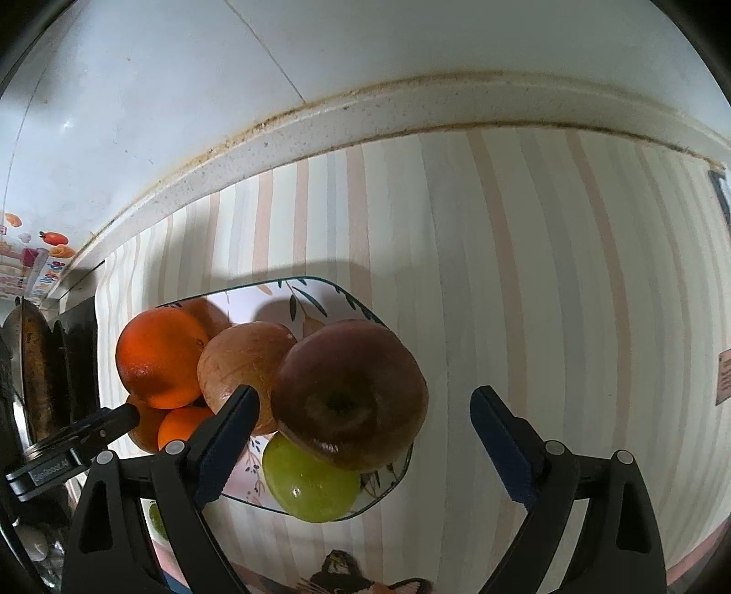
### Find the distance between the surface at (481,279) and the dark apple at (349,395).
11.5 cm

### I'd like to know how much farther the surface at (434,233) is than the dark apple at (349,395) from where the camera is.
8.3 cm

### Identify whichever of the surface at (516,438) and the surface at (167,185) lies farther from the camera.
The surface at (167,185)

